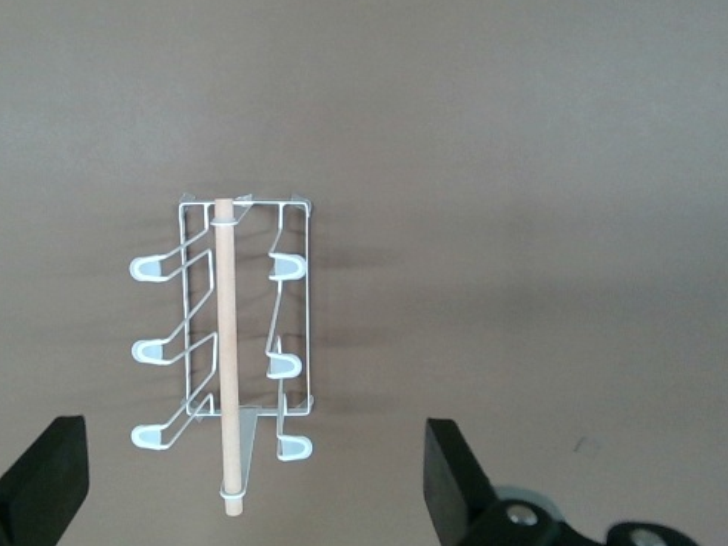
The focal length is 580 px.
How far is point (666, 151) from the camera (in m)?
0.58
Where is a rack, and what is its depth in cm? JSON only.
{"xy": [193, 247], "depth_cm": 59.7}
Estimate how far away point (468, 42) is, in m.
0.57
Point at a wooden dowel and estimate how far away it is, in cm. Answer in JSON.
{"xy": [222, 206], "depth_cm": 41.5}
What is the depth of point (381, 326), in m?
0.61
